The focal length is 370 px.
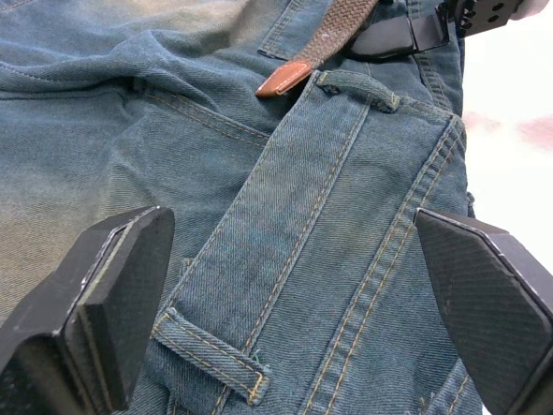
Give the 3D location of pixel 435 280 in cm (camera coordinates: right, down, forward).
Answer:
(4.4, 2.0, 10.2)

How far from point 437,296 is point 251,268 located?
0.078 metres

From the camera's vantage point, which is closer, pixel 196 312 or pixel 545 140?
pixel 196 312

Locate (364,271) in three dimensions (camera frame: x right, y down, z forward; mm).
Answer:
(39, 28, 163)

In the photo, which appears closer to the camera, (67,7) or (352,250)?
(352,250)

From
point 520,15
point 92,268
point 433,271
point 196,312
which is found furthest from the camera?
point 520,15

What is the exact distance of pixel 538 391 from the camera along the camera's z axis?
64 millimetres

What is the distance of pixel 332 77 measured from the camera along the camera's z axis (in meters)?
0.201

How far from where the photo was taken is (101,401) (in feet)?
0.226

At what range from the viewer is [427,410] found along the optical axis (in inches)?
5.23

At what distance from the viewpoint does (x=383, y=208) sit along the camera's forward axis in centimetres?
17.6

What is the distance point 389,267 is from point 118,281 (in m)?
0.126

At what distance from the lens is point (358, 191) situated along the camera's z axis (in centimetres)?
17.6

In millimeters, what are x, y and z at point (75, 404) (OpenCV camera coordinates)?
(-34, 34, 62)

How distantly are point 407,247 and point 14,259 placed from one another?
177 mm

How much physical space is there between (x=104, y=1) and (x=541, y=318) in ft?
1.085

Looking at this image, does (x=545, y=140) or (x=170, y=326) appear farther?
(x=545, y=140)

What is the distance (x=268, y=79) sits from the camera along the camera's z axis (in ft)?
0.717

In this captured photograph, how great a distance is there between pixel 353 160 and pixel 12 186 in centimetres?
17.2

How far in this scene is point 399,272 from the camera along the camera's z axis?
162 millimetres

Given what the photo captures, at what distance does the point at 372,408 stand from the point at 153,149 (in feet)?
0.520

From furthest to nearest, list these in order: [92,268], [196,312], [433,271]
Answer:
[196,312]
[433,271]
[92,268]

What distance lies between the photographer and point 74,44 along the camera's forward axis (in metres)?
0.246
